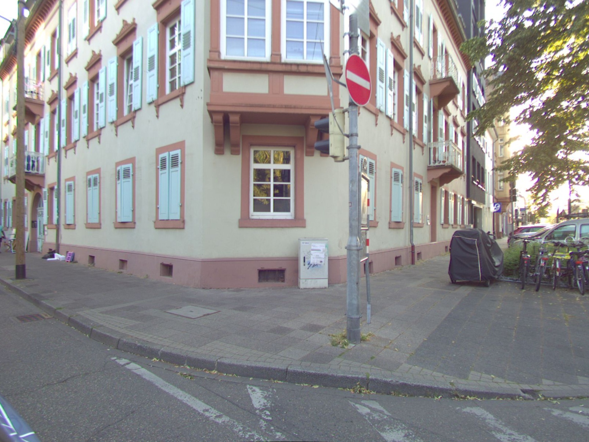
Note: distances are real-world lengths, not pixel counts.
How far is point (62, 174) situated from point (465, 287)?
15303 millimetres

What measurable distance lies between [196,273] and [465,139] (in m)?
20.7

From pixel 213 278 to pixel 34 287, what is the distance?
14.5 ft

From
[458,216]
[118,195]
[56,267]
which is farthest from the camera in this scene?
[458,216]

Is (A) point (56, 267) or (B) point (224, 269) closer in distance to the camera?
(B) point (224, 269)

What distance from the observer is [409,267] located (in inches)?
454

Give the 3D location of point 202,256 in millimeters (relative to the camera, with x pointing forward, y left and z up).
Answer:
(7840, 1970, -739)

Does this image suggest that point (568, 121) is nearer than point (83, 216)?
Yes

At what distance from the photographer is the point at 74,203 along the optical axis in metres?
14.0

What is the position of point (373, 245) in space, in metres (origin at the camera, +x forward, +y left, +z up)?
(9.89, -2.10, -0.65)

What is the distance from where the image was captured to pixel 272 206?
822 cm

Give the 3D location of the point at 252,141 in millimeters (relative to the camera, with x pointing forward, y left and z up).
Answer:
(7977, 917, 1668)

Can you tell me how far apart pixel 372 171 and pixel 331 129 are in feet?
18.7

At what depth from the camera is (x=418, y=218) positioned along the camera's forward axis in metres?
13.6

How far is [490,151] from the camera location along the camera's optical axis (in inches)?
1426

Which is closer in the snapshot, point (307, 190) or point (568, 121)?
point (307, 190)

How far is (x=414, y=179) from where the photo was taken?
13.2m

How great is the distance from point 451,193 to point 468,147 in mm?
6291

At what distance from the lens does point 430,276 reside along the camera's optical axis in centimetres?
962

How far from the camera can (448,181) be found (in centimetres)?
1662

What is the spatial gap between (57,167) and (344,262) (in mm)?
13781

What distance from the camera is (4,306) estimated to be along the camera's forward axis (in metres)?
7.01

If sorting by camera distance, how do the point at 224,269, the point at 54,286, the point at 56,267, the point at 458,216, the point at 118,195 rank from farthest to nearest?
the point at 458,216 → the point at 56,267 → the point at 118,195 → the point at 54,286 → the point at 224,269
